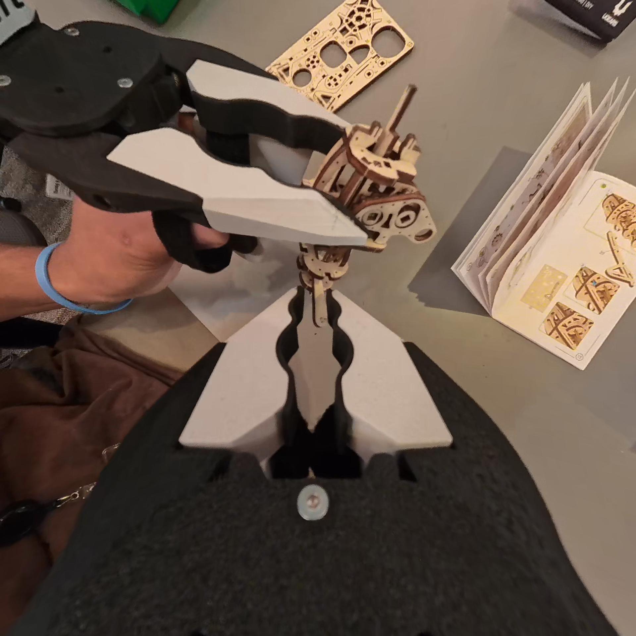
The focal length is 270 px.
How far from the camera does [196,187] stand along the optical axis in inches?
3.87

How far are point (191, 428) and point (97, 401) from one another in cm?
31.1

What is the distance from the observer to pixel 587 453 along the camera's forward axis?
24.4 cm

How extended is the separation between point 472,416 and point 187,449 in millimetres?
71

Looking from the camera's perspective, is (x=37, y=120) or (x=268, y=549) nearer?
(x=268, y=549)

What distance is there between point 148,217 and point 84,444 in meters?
0.27

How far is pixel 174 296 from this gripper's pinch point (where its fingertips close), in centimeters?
27.0

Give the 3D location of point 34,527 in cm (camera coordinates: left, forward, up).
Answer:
(24.7, 23.2, -18.3)

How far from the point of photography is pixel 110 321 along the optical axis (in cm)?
36.1

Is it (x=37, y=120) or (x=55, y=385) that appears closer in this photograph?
(x=37, y=120)

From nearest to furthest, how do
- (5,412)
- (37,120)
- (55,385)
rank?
(37,120)
(5,412)
(55,385)

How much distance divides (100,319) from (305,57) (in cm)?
41.0

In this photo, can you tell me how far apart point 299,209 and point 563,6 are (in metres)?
0.36

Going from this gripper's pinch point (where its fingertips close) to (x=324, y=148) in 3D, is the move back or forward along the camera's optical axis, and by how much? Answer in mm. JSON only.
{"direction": "back", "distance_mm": 22}

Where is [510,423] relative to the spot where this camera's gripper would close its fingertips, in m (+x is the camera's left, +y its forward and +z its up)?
(-0.184, 0.102, -0.115)

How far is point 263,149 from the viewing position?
142 millimetres

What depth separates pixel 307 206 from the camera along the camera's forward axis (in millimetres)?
103

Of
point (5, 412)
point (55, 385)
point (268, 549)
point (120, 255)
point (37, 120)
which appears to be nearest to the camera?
point (268, 549)

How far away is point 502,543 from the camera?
0.146 feet

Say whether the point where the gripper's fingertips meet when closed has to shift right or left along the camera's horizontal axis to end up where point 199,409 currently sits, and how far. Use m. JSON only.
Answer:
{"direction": "left", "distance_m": 0.031}

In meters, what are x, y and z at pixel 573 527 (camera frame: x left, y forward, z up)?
(-0.233, 0.243, -0.191)

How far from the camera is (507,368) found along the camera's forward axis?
25.6cm

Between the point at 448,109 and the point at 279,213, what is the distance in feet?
0.93

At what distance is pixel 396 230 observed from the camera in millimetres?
122

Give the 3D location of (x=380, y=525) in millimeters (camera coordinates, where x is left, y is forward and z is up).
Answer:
(-11, 47, -36)

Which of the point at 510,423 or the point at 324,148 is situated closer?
the point at 324,148

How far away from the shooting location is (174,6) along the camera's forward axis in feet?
1.02
